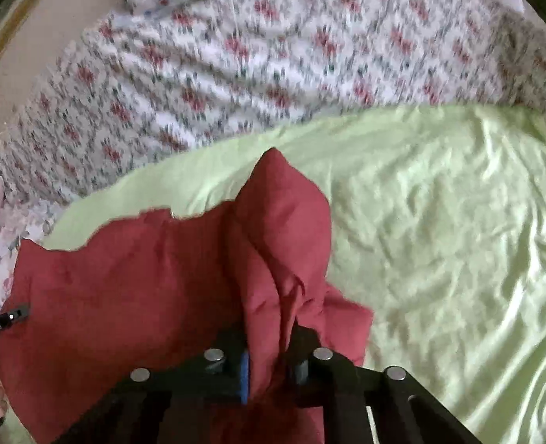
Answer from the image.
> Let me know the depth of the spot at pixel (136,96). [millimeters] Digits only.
337
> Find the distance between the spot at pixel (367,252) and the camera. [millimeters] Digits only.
225
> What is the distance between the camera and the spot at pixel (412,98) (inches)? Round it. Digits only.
14
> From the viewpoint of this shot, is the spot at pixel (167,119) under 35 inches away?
yes
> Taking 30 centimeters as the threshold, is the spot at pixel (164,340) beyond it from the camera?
no
